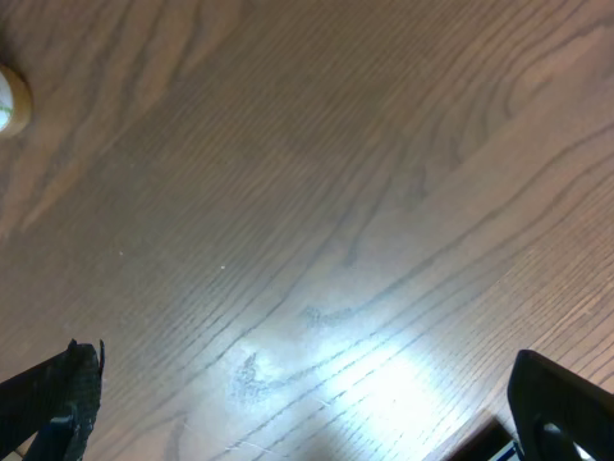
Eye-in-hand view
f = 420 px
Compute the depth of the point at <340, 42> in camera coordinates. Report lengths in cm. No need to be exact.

It's 28cm away.

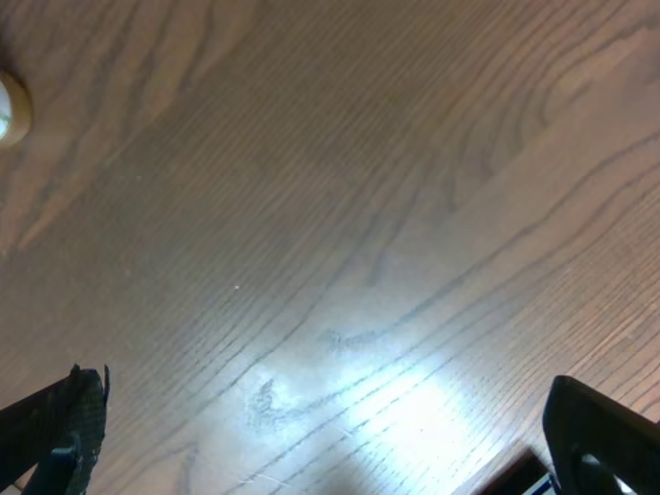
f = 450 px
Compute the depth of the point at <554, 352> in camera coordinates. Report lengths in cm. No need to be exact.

It's 35cm away.

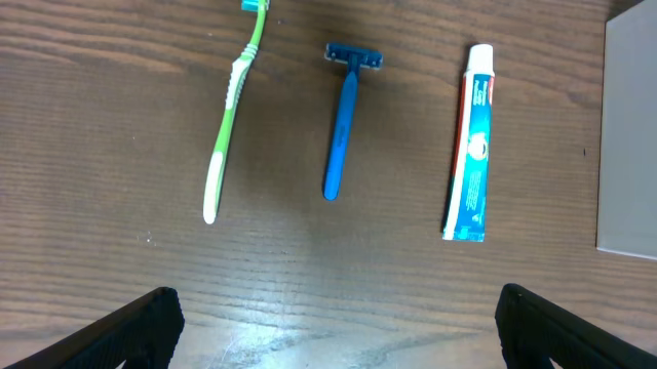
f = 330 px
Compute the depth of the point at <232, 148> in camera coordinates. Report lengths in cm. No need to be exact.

It's 24cm away.

